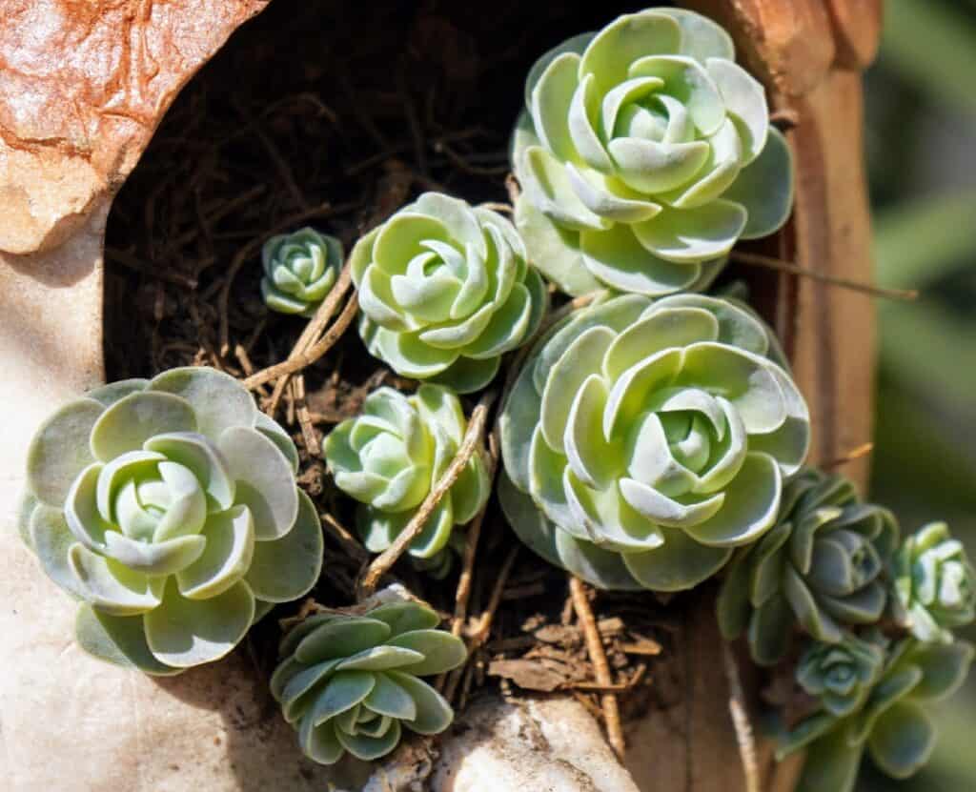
The object referred to as the dried stem at (432, 498) is roughly 56 mm long.
To fit around the dried stem at (432, 498), the fingers should spread 3 mm.
The succulent rosette at (649, 441) measures 72 mm across.
The estimated distance from the succulent rosette at (649, 441) to the dried stem at (432, 498) is 52 mm.
